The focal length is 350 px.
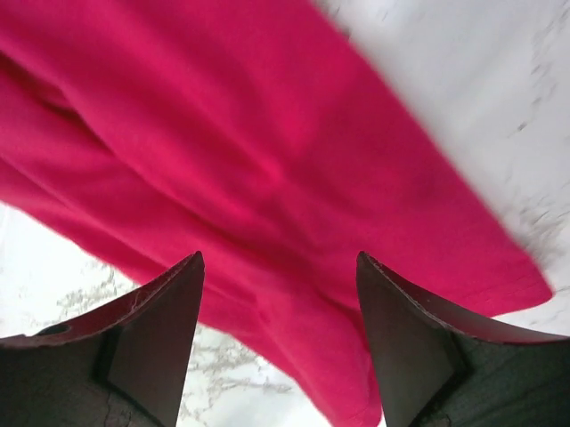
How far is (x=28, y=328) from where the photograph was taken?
0.889ft

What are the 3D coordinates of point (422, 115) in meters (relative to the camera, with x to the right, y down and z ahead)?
(0.066, -0.047, 0.164)

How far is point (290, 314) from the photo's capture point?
202 mm

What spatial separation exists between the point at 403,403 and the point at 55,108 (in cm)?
19.4

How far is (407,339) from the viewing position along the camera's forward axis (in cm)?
8.8

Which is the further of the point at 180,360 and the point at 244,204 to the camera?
the point at 244,204

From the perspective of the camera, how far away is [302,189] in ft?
0.591

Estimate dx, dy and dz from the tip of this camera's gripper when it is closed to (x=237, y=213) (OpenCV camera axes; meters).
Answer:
(-0.023, -0.021, 0.037)

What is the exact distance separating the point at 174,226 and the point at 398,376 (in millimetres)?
132

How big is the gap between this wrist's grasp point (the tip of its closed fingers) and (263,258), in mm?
46

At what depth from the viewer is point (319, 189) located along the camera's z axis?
0.591 feet

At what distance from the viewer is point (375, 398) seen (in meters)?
0.227

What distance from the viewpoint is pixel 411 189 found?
6.99 inches

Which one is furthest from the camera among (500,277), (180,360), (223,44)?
(500,277)

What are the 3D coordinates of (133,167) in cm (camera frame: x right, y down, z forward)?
(-7.7, -2.4, 17.8)

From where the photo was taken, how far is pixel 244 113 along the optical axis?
0.535 feet

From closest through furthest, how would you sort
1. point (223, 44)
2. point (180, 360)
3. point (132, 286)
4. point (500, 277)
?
point (180, 360) < point (223, 44) < point (500, 277) < point (132, 286)

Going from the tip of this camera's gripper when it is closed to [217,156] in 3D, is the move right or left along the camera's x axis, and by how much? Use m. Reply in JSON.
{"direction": "left", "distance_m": 0.031}

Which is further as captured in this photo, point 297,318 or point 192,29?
point 297,318

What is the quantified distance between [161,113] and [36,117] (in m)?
0.063

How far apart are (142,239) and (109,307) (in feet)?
0.325

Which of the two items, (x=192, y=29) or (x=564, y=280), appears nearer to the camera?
(x=192, y=29)

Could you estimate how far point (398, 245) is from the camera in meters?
0.195

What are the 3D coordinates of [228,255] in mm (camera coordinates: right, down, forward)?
(-30, 23, 190)

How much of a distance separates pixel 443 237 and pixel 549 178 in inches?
2.29

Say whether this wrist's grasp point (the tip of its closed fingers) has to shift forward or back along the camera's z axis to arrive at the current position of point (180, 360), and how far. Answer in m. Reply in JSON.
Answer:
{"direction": "back", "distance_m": 0.034}

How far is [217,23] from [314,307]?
0.153 metres
